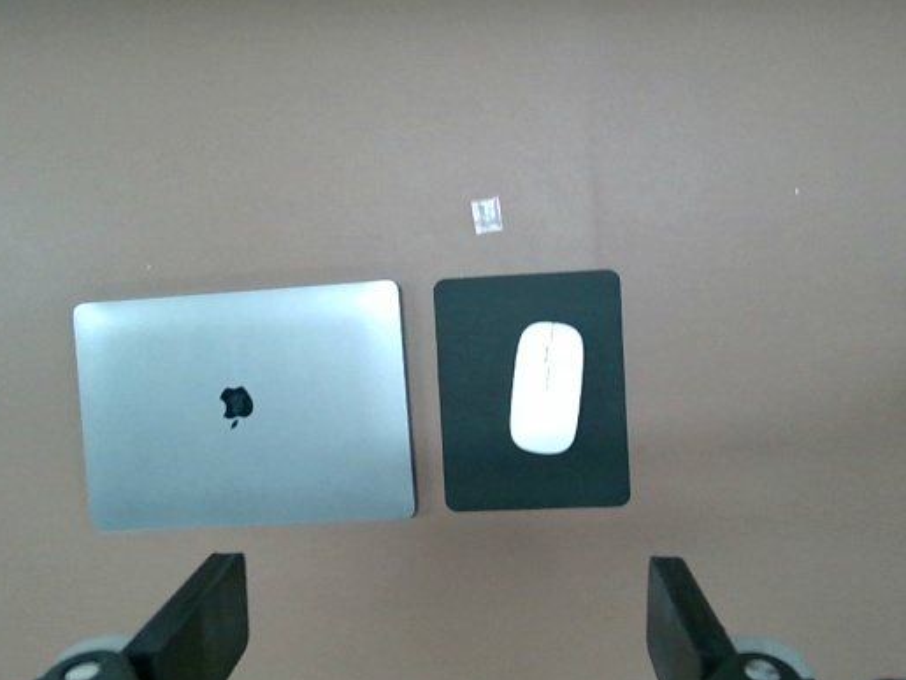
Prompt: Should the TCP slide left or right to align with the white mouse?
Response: Right.

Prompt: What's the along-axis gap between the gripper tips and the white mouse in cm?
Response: 42.7 cm.

